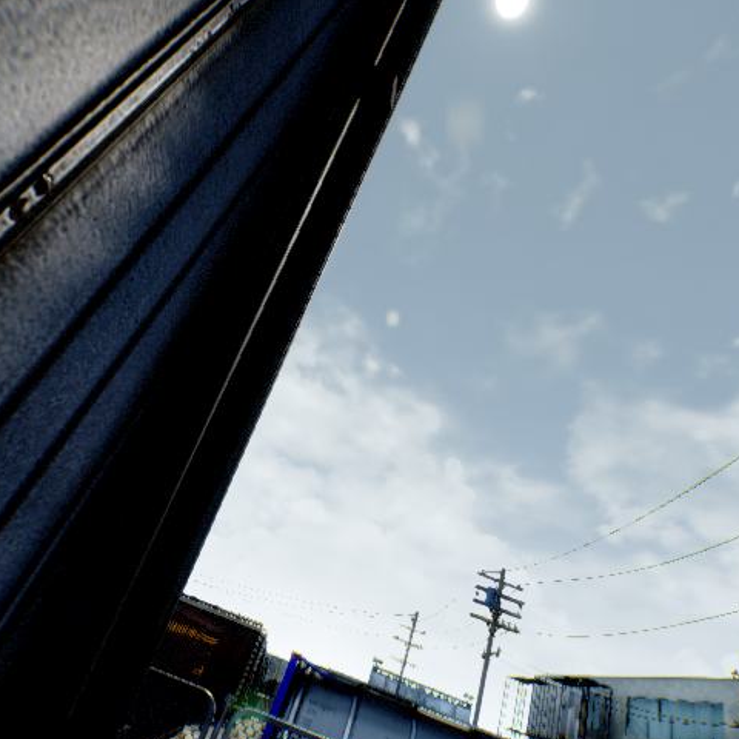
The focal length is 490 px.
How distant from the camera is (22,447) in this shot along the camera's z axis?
68.0 inches

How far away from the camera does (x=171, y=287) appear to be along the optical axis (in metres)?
2.40

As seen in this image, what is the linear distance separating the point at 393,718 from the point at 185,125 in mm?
13216

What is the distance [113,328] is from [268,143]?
60.9 inches

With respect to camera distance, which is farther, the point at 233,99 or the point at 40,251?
the point at 233,99

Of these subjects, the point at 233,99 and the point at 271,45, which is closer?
the point at 233,99

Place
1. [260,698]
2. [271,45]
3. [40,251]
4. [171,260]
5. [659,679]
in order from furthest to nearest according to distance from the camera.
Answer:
[659,679] → [260,698] → [271,45] → [171,260] → [40,251]

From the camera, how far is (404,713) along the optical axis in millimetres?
11466

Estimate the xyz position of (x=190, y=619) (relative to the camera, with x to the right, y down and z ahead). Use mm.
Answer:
(-4080, 5713, 10722)

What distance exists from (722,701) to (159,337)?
3599 centimetres

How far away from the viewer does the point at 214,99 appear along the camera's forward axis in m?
2.26

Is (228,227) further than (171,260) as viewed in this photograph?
Yes

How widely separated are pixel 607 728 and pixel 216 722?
41.2 meters

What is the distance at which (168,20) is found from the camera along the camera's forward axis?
5.93 feet

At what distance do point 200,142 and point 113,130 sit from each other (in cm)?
60

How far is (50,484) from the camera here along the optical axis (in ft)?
6.38

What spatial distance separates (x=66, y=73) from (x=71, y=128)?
14 cm

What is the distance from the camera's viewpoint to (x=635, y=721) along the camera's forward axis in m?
31.8

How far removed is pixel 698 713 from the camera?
89.5 feet

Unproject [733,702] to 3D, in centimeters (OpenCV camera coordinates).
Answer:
(1931, 1779, 2525)

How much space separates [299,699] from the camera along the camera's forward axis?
36.4 feet

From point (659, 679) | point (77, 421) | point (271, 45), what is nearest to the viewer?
point (77, 421)

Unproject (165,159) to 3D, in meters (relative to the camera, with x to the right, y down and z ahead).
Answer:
(-0.82, -0.83, 2.04)
